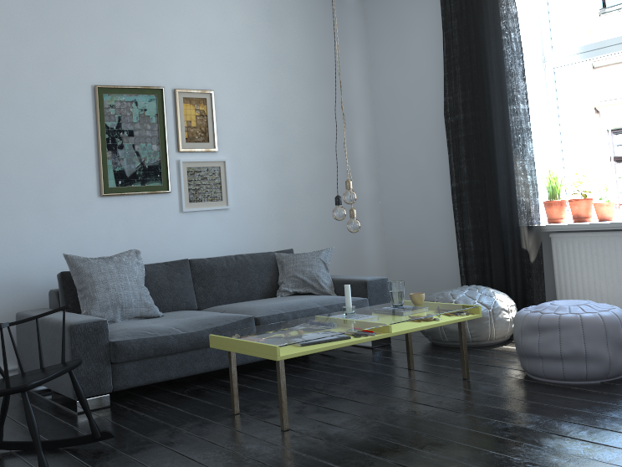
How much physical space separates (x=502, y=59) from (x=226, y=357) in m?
3.04

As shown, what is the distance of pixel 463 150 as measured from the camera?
5.91m

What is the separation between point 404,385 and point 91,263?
2.06 metres

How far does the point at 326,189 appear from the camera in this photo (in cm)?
656

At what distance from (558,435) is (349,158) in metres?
3.95

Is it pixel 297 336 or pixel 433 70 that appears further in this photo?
pixel 297 336

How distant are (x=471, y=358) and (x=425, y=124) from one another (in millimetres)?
2412

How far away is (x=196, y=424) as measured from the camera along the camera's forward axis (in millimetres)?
3641

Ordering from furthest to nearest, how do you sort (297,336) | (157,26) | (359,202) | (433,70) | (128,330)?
1. (297,336)
2. (359,202)
3. (433,70)
4. (157,26)
5. (128,330)

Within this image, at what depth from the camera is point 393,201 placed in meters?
6.82

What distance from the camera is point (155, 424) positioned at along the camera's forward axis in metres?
3.69

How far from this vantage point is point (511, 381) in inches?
162

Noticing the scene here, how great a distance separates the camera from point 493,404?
367 centimetres

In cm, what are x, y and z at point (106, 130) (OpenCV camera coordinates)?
(-150, -76, 530)

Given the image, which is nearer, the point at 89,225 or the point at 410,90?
the point at 89,225

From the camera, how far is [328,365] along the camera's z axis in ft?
15.9

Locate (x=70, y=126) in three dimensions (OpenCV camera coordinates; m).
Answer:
(-1.71, -0.76, 5.14)

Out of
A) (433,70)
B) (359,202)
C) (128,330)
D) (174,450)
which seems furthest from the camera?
(359,202)

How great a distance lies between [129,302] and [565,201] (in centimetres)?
334

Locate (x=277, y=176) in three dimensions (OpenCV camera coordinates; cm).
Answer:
(-28, -49, 624)

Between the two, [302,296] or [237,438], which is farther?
[302,296]

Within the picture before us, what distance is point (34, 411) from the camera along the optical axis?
412 cm

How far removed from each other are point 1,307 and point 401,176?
3568 mm
